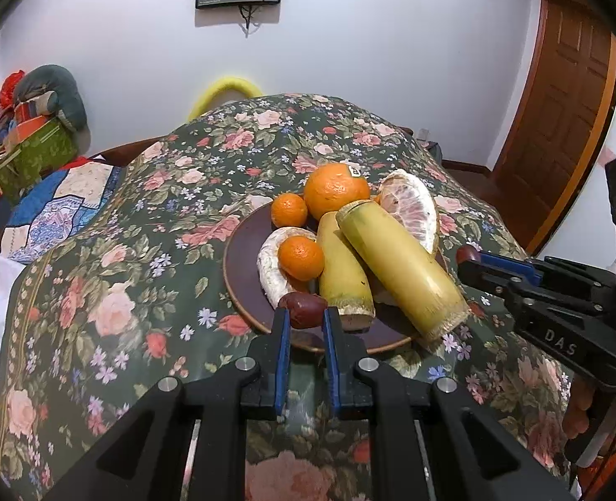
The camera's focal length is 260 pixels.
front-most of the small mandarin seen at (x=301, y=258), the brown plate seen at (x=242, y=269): small mandarin
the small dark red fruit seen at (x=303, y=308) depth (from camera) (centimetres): 12.1
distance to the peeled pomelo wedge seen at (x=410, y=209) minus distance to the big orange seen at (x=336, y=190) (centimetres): -3.8
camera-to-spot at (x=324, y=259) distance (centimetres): 18.0
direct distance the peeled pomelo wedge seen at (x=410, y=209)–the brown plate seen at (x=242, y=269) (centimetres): 14.2
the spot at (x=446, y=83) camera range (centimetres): 124.1
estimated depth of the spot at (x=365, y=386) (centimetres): 7.2
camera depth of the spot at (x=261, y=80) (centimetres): 109.8
